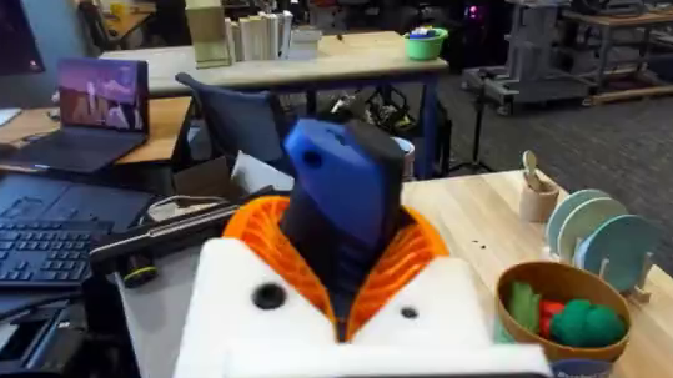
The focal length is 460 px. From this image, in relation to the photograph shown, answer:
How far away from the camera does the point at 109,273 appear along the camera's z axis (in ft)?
0.917

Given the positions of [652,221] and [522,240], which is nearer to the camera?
[522,240]

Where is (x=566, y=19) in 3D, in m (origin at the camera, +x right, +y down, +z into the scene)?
(2.073, -1.536, 4.075)

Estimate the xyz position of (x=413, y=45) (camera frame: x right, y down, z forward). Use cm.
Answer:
(40.6, -75.6, 237.7)

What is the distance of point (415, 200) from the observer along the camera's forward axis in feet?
2.964

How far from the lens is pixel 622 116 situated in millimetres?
3707

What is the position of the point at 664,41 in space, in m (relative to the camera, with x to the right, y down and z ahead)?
(3.159, -1.421, 4.351)

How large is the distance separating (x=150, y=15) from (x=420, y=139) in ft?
11.394

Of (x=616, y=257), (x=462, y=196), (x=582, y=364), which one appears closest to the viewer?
(x=582, y=364)

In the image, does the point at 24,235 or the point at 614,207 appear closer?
the point at 614,207

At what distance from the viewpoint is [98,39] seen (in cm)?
294.5

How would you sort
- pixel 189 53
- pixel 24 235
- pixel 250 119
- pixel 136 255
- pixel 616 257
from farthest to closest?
1. pixel 189 53
2. pixel 250 119
3. pixel 24 235
4. pixel 616 257
5. pixel 136 255

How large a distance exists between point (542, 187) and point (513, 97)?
334.5 centimetres

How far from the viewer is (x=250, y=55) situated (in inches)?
94.95

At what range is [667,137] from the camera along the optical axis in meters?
3.314

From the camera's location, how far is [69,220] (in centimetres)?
80.2

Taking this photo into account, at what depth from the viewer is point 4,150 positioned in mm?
1405

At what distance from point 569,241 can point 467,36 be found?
4469 millimetres

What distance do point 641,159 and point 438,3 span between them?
114.66 inches

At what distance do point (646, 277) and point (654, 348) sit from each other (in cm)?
10.4

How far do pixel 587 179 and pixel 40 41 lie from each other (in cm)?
336.6

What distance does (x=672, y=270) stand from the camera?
2.030 m
